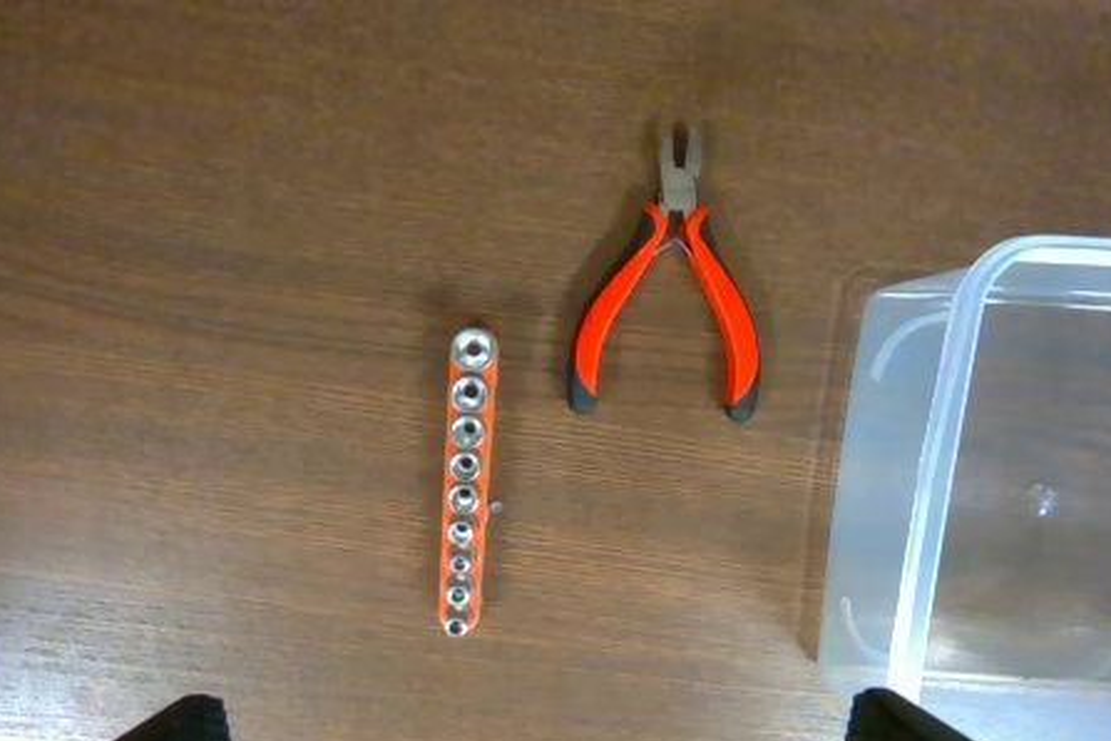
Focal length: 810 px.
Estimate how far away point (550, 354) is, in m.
0.32
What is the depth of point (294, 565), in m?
0.33
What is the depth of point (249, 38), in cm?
29.7
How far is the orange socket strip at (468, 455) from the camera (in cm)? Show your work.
Real span ≈ 12.1 cm
Opposite edges: (459, 635), (475, 330)
Apparent span = √((475 - 459)² + (635 - 330)²) = 305 px
Depth = focal length × real span / apparent span = 810 × 12.1 / 305 = 32.1 cm
